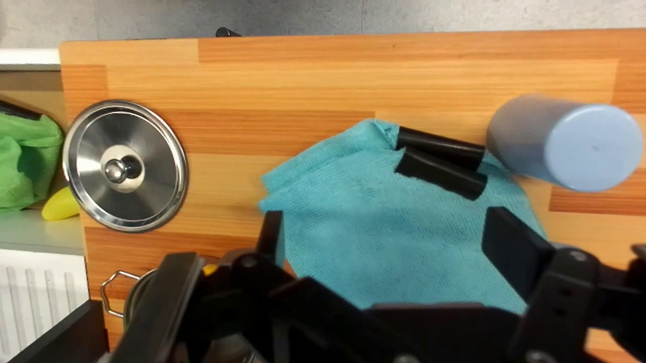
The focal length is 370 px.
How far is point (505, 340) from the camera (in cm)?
8.4
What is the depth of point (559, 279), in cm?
9.8
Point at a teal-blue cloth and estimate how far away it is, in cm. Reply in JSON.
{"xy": [394, 242], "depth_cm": 25.0}
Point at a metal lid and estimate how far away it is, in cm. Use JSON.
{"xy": [126, 167], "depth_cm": 27.3}
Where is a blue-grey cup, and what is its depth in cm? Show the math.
Position in the image: (591, 146)
Opposite edges: (559, 185), (569, 101)
Size in pixels = √((569 − 559)² + (185 − 101)²) = 85 px
Real size ≈ 4.1 cm
Distance = focal length × real size / size in pixels = 370 × 4.1 / 85 = 17.8 cm
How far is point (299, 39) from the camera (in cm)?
23.8
